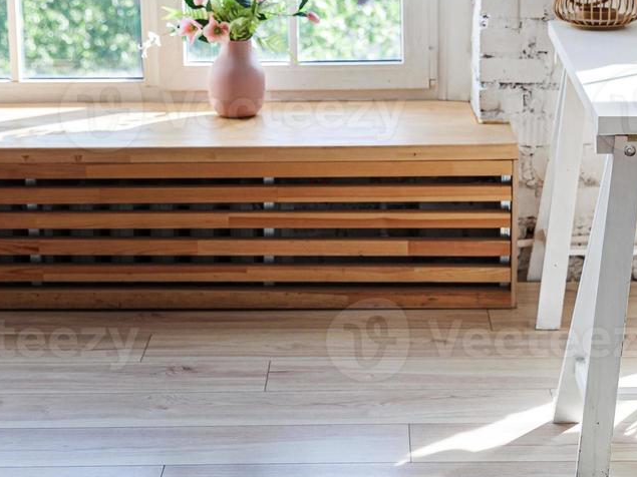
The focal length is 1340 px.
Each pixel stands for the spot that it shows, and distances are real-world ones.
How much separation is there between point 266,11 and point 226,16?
109mm

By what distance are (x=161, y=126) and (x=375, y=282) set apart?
0.69 metres

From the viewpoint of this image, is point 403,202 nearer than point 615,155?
No

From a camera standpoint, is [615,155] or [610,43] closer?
[615,155]

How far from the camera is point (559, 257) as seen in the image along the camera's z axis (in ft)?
10.4

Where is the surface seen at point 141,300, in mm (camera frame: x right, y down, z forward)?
(-442, 153, 3442)

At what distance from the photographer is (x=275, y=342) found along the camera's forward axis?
3.24m

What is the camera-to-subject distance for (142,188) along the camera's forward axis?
3.35 meters

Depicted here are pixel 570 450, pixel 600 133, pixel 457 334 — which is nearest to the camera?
pixel 600 133

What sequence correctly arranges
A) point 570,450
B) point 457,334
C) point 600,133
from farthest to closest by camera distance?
point 457,334 → point 570,450 → point 600,133

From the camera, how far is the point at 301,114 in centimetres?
360

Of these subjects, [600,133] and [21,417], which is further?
[21,417]

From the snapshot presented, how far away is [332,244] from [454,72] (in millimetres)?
684

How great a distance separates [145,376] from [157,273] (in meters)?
0.43

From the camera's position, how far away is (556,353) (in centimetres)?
311

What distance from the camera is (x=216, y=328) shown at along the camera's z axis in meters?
3.33

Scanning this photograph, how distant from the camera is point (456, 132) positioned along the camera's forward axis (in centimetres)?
337

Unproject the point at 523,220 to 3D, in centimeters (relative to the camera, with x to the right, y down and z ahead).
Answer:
(55, -5, 355)

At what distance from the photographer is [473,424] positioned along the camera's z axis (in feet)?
9.09

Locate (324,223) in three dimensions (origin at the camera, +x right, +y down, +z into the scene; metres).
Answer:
(0.02, -0.04, 3.35)

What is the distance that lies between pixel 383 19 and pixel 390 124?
377 millimetres

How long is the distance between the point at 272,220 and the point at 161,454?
33.0 inches

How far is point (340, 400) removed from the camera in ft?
9.52
